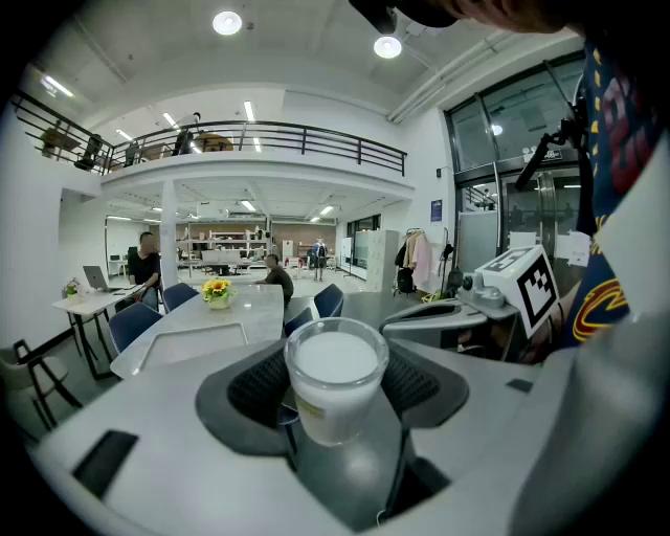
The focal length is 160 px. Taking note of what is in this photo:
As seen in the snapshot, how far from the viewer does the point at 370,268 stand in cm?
479.1

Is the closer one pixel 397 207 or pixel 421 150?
pixel 421 150

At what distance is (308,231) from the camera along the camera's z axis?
6.025 metres

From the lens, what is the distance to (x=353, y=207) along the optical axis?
17.965ft

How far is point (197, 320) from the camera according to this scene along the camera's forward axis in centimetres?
62.8

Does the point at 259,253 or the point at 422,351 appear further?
the point at 259,253

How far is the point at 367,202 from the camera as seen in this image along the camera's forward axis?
4.928 m

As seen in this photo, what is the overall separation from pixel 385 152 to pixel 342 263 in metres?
4.082

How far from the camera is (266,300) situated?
3.269 feet

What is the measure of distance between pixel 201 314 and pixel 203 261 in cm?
251.3

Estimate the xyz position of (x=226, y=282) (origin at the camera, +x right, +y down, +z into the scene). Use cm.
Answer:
(-65.4, 10.1, 84.5)

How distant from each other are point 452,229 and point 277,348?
374.6 cm

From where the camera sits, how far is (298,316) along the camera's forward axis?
2.577 feet

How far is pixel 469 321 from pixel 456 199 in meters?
3.909

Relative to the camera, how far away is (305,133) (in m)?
2.811

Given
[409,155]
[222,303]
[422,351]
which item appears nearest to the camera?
[422,351]

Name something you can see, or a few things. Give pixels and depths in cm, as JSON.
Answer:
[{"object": "cup", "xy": [335, 375], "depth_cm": 7.9}]

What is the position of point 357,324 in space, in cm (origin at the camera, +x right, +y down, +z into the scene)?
(1.6, 4.0, 10.3)
